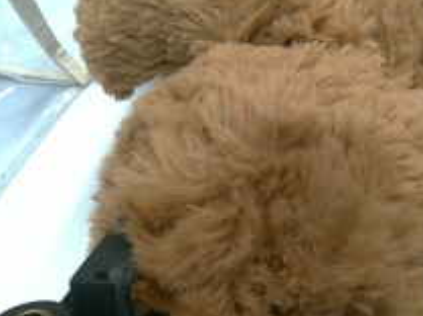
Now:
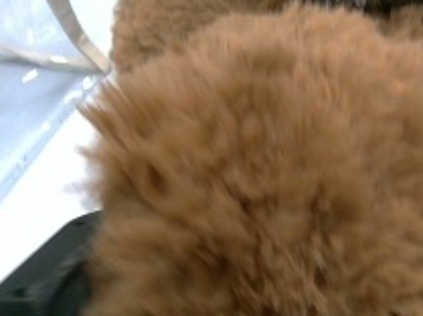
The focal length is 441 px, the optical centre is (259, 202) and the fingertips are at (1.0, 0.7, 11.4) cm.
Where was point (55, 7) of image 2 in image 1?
[29, 22]
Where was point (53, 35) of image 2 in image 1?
[29, 49]
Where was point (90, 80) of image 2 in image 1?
[69, 92]
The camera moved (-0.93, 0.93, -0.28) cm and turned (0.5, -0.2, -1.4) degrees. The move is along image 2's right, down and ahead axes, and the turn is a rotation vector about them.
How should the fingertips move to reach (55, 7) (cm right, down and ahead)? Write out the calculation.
In image 1: (29, 22)
Lens distortion: small
With the camera's turn undone = (29, 22) rotated by (-0.5, 0.2, 1.4) degrees = (36, 21)
Shift in x = 36 - 55 = -19 px
Pixels from centre = 36 - 259 = -223 px
Depth = (focal length * move right - pixels from centre * move ahead) / shift = (441 * (-0.93) - (-223) * (-0.28)) / (-19) = (-410.13 - 62.44) / (-19) = -472.57 / (-19) = 24.9 cm
Right of the camera: about -11.6 cm
Down from the camera: about -11.1 cm
Offset = (right, down, depth) - fingertips = (-11.6, -11.1, 24.9) - (1.0, 0.7, 11.4) = (-12.6, -11.8, 13.5) cm
Between the fingers? no
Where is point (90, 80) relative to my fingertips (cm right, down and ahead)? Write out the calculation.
In image 1: (69, 92)
Lens distortion: small
With the camera's turn undone = (69, 92) rotated by (-0.5, 0.2, 1.4) degrees = (74, 92)
Shift in x = 74 - 90 = -16 px
Pixels from centre = 74 - 259 = -185 px
Depth = (focal length * move right - pixels from centre * move ahead) / shift = (441 * (-0.93) - (-185) * (-0.28)) / (-16) = (-410.13 - 51.8) / (-16) = -461.93 / (-16) = 28.9 cm
Right of the camera: about -11.2 cm
Down from the camera: about -8.1 cm
Offset = (right, down, depth) - fingertips = (-11.2, -8.1, 28.9) - (1.0, 0.7, 11.4) = (-12.2, -8.8, 17.5) cm
Between the fingers? no
